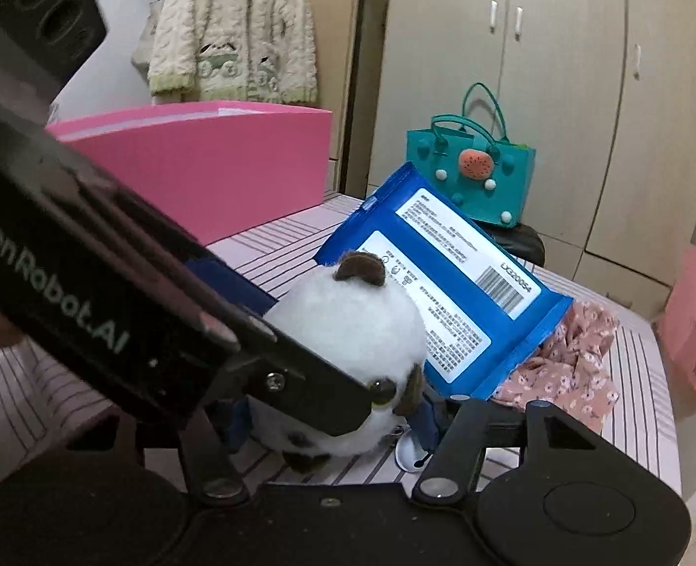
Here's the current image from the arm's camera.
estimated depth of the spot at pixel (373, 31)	93.8 centimetres
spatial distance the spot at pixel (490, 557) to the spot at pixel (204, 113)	53.5 centimetres
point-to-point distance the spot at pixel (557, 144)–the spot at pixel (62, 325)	109.0 centimetres
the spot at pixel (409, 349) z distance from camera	11.4 centimetres
